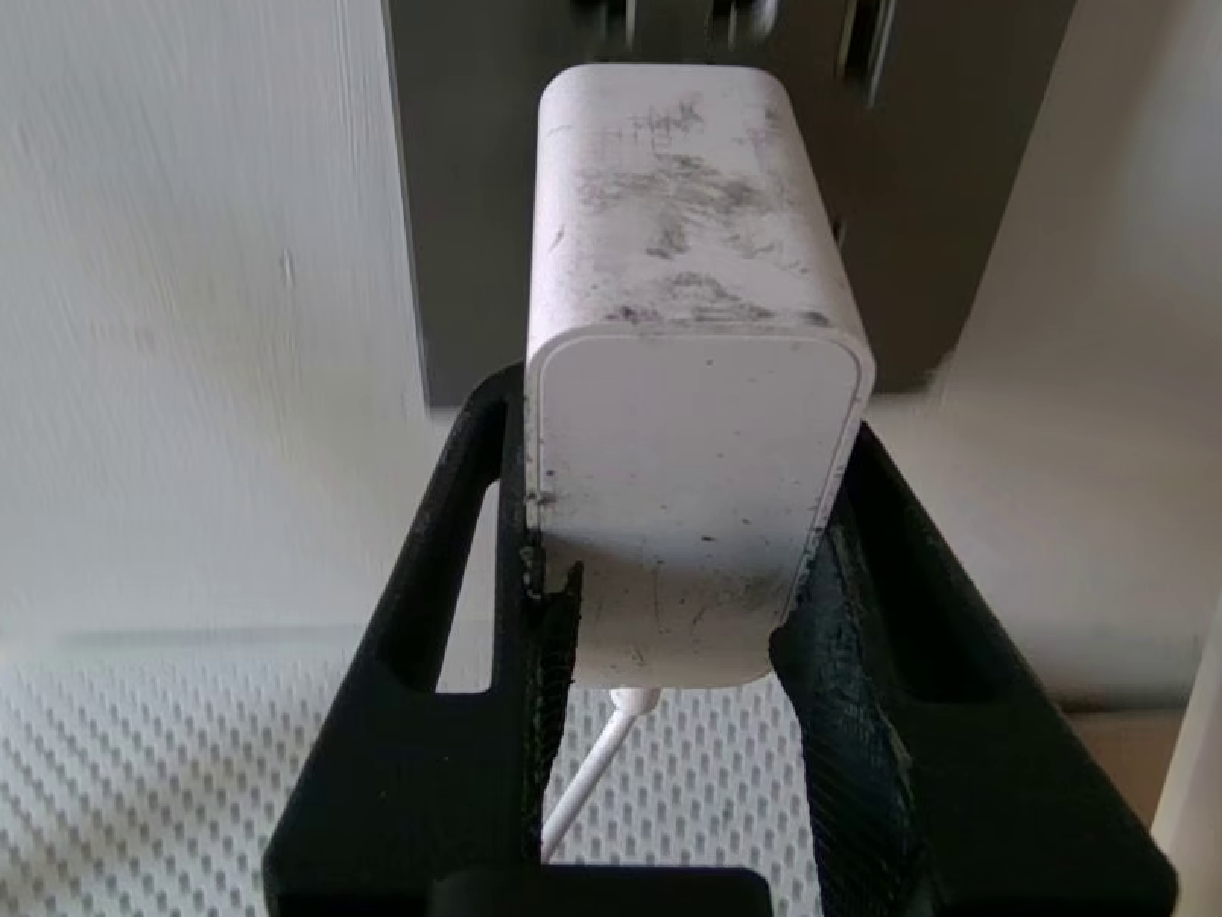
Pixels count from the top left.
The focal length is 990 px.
| length of the white adapter (m) | 0.071 |
| estimated width of the white adapter (m) | 0.030 |
